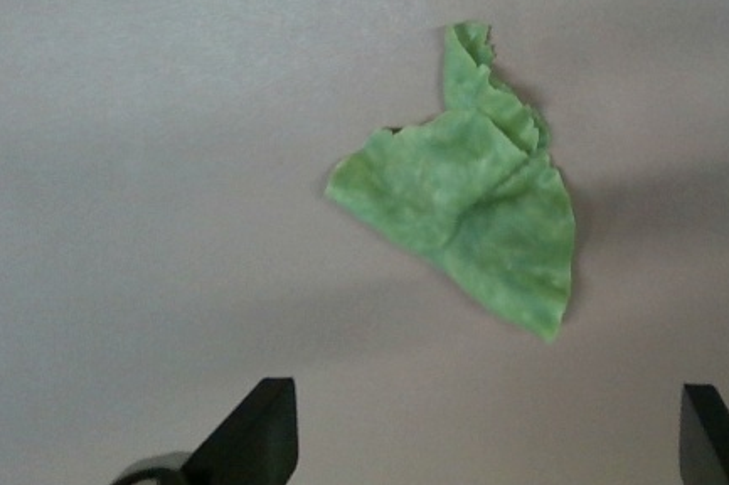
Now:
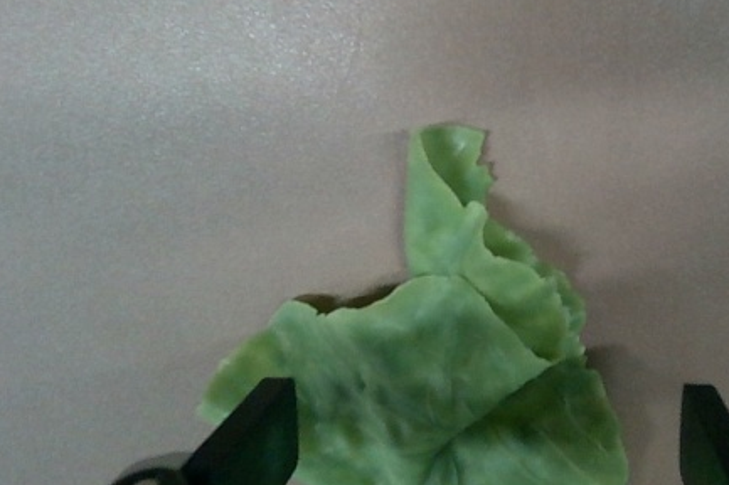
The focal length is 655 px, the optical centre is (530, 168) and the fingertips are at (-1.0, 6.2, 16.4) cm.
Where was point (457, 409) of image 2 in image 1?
[474, 186]
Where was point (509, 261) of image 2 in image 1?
[503, 93]
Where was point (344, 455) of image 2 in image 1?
[409, 218]
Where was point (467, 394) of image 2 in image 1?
[480, 177]
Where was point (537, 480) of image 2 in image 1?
[522, 233]
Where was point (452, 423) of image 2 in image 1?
[472, 195]
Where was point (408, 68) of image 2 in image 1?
out of view
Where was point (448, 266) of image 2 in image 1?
[468, 103]
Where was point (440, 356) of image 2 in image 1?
[464, 154]
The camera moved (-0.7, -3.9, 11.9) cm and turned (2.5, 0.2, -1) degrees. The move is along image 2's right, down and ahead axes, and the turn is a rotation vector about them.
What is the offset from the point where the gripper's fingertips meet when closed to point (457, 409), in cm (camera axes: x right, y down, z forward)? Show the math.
Same point in image 1: (474, 186)
Lens distortion: small
Without the rotation = (474, 186) rotated by (-2.5, -0.2, 1) degrees = (471, 214)
Parallax in y = 214 - 409 = -195 px
Pixels from centre = 214 - 168 = 46 px
Depth = (focal length * move down - pixels from centre * move ahead) / parallax = (655 * (-3.9) - 46 * 11.9) / (-195) = (-2554.5 - 547.4) / (-195) = -3101.9 / (-195) = 15.9 cm
Right of the camera = (x - centre x) * depth / focal length = (457 - 530) * 15.9 / 655 = -1.8 cm
Down from the camera = (y - centre y) * depth / focal length = (409 - 168) * 15.9 / 655 = 5.9 cm
Offset = (right, down, depth) - fingertips = (-1.8, 5.9, 15.9) - (-1.0, 6.2, 16.4) = (-0.8, -0.3, -0.5) cm
Is that point where the fingertips would close? yes
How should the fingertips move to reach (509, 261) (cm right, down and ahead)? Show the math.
Same point in image 1: (503, 93)
Lens distortion: small
Without the rotation = (503, 93) rotated by (-2.5, -0.2, 1) degrees = (502, 121)
Parallax in y = 121 - 261 = -140 px
Pixels from centre = 121 - 168 = -47 px
Depth = (focal length * move down - pixels from centre * move ahead) / parallax = (655 * (-3.9) - (-47) * 11.9) / (-140) = (-2554.5 - (-559.3)) / (-140) = -1995.2 / (-140) = 14.3 cm
Right of the camera = (x - centre x) * depth / focal length = (509 - 530) * 14.3 / 655 = -0.5 cm
Down from the camera = (y - centre y) * depth / focal length = (261 - 168) * 14.3 / 655 = 2.0 cm
Offset = (right, down, depth) - fingertips = (-0.5, 2.0, 14.3) - (-1.0, 6.2, 16.4) = (0.5, -4.2, -2.1) cm
Is that point where the fingertips would close? no
